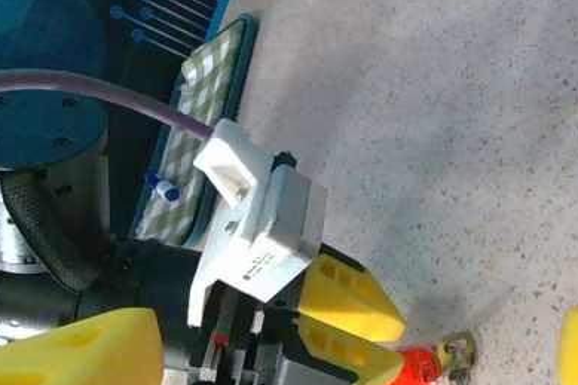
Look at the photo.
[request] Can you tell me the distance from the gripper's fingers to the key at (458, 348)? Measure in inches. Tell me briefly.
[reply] I'd put it at 9 inches.
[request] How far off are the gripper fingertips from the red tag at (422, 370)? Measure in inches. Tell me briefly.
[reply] roughly 9 inches
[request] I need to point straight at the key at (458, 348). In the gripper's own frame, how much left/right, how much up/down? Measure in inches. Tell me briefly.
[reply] It's 2 inches right and 7 inches down.
